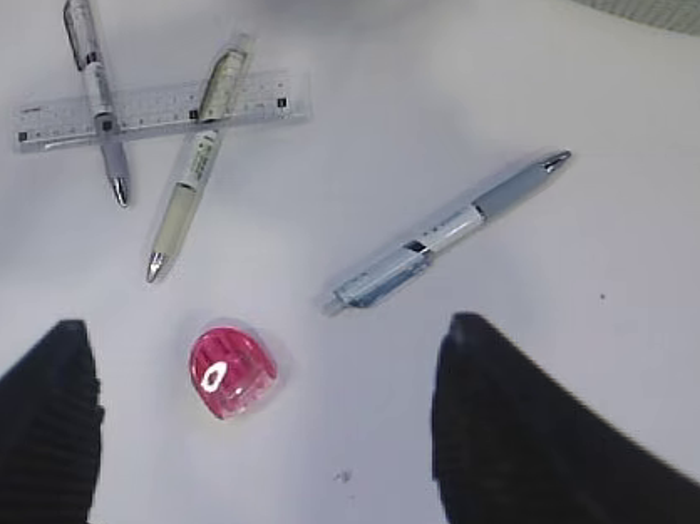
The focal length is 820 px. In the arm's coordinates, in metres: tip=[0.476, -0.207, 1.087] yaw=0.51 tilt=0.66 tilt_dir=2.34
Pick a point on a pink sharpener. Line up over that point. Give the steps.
Pink sharpener: at (233, 370)
Spot straight below the gripper: (366, 338)
Error right in the image ≈ -0.066 m
Error up in the image ≈ -0.015 m
Image right, in the arm's axes = (cos(yaw), sin(yaw)) = (cos(0.51), sin(0.51)) = (0.873, 0.488)
Image up, in the arm's axes = (-sin(yaw), cos(yaw)) = (-0.488, 0.873)
Move = error right * image right + error up * image up = -0.066 * (0.873, 0.488) + (-0.015) * (-0.488, 0.873) = (-0.050, -0.045) m
Goal = tip + move = (0.476, -0.207) + (-0.050, -0.045) = (0.426, -0.252) m
Length of the move = sqrt((-0.050)^2 + (-0.045)^2) = 0.067 m
Lined up already (within 0.02 m)? 0.067 >= 0.02, so no
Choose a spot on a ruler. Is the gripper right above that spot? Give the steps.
Ruler: at (273, 97)
Spot straight below the gripper: (366, 338)
Error right in the image ≈ -0.048 m
Error up in the image ≈ 0.131 m
Image right, in the arm's axes = (cos(yaw), sin(yaw)) = (cos(0.51), sin(0.51)) = (0.873, 0.488)
Image up, in the arm's axes = (-sin(yaw), cos(yaw)) = (-0.488, 0.873)
Move = error right * image right + error up * image up = -0.048 * (0.873, 0.488) + 0.131 * (-0.488, 0.873) = (-0.106, 0.091) m
Goal = tip + move = (0.476, -0.207) + (-0.106, 0.091) = (0.370, -0.116) m
Length of the move = sqrt((-0.106)^2 + 0.091^2) = 0.140 m
Lined up (within 0.02 m)? 0.140 >= 0.02, so no
